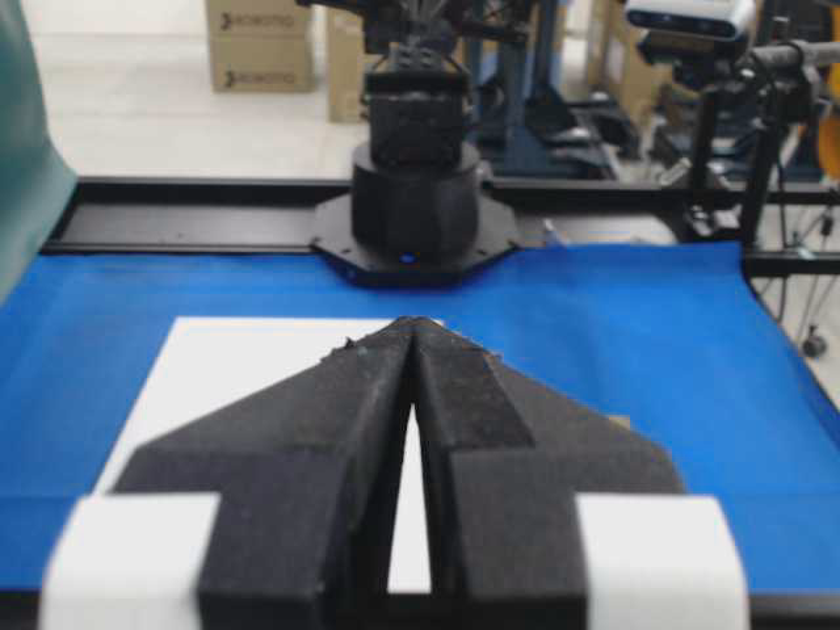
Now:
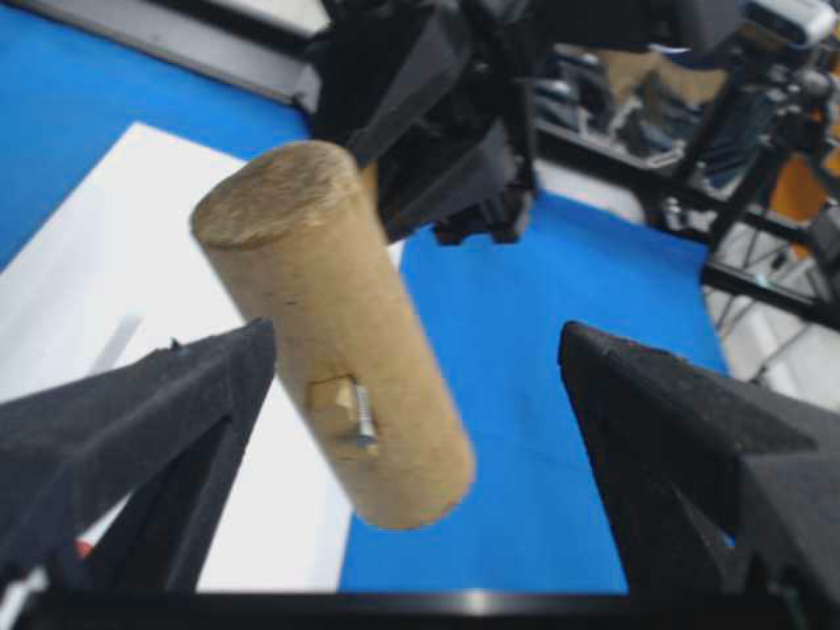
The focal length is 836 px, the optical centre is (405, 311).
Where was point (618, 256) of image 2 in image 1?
[657, 280]
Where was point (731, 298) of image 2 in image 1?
[783, 281]
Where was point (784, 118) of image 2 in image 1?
[767, 97]
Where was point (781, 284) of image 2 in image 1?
[827, 249]
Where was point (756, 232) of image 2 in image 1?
[782, 209]
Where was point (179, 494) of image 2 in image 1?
on the gripper
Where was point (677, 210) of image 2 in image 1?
[703, 216]
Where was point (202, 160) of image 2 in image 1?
[242, 331]
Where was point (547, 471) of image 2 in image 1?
hidden
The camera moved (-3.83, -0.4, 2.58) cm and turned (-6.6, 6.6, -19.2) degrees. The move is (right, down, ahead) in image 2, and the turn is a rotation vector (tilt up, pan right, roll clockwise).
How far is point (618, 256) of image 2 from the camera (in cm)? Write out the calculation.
In image 1: (657, 280)
Lens distortion: small
Without the rotation = (657, 280) rotated by (6.6, -6.6, 19.2) degrees = (570, 254)
Shift in x = 570 - 618 = -48 px
Pixels from centre = 570 - 405 = 165 px
Depth = (focal length * move right - pixels from centre * move ahead) / shift = (836 * (-3.83) - 165 * 2.58) / (-48) = (-3201.88 - 425.7) / (-48) = -3627.58 / (-48) = 75.6 cm
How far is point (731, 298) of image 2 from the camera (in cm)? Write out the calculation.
In image 1: (783, 281)
Lens distortion: small
Without the rotation = (783, 281) rotated by (6.6, -6.6, 19.2) degrees = (680, 295)
Shift in x = 680 - 731 = -51 px
Pixels from centre = 680 - 405 = 275 px
Depth = (focal length * move right - pixels from centre * move ahead) / shift = (836 * (-3.83) - 275 * 2.58) / (-51) = (-3201.88 - 709.5) / (-51) = -3911.38 / (-51) = 76.7 cm
